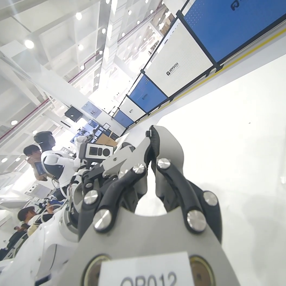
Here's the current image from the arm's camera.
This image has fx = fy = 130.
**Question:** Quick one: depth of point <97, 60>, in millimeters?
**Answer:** 5533 mm

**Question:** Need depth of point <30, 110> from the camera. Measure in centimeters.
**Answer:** 494.4 cm

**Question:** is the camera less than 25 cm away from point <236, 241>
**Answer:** yes

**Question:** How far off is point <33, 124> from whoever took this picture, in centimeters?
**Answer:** 524.5 cm

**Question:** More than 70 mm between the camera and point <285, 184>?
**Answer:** yes

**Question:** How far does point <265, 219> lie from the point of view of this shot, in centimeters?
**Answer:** 14.5 cm

